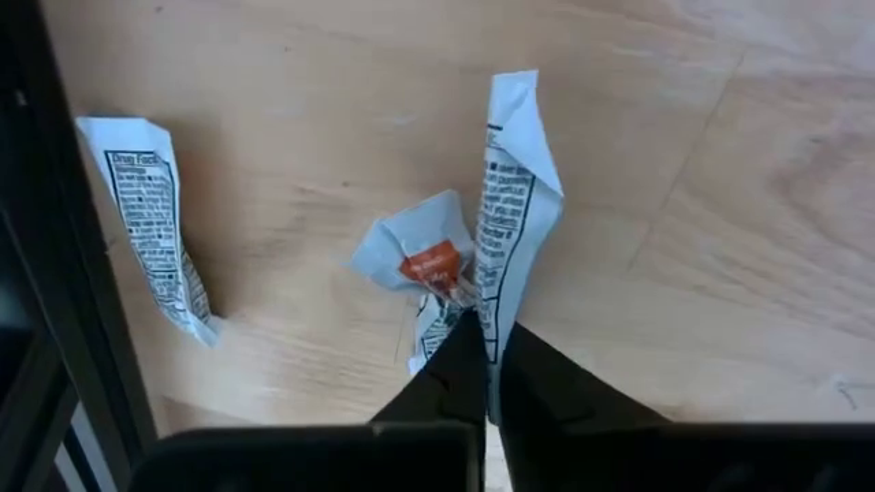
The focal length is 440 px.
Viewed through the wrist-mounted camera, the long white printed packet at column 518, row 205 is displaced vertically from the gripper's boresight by four centimetres up.
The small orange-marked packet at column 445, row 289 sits nine centimetres from the camera.
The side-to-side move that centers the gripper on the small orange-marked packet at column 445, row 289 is one centimetre left.
